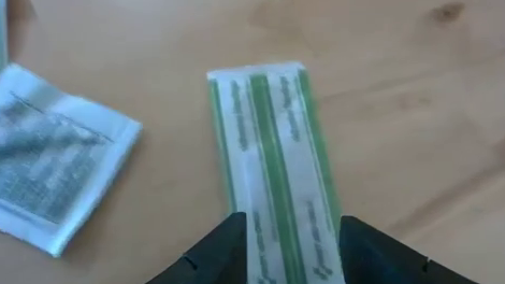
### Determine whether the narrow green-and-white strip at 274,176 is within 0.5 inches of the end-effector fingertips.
no

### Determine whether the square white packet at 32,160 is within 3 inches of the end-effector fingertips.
no

